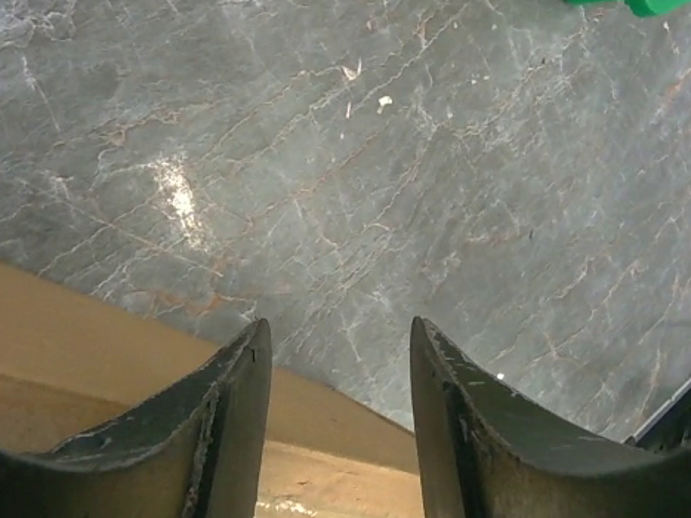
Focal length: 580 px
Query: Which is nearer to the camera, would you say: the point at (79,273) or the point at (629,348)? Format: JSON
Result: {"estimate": "point at (79,273)"}
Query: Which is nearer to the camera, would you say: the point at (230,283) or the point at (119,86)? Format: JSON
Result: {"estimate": "point at (119,86)"}
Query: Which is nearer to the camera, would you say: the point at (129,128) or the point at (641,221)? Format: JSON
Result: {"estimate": "point at (129,128)"}
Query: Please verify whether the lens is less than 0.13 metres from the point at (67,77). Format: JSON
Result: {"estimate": false}
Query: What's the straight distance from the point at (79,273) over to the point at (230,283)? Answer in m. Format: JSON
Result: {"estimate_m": 0.066}
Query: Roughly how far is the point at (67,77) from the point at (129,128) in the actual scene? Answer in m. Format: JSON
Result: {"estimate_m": 0.029}
